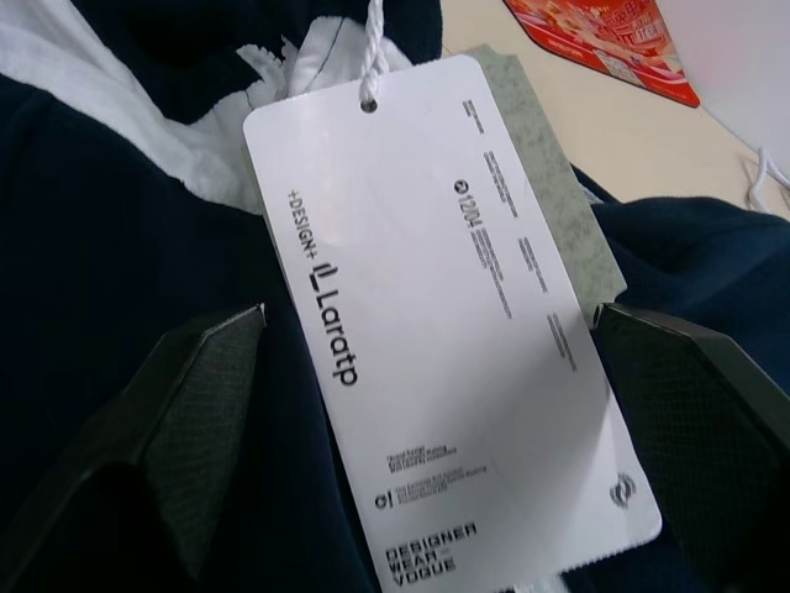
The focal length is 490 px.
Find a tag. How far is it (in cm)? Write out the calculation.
Location: (495, 472)
Endpoints: (316, 370), (572, 290)
Size in the image = sqrt((572 - 316)^2 + (370 - 290)^2) = 268 px
Real size ≈ 5.4 cm
Depth = focal length * real size / size in the image = 490 * 5.4 / 268 = 9.9 cm
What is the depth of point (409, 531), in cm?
8.6
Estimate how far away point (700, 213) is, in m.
0.136
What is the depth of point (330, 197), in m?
0.103
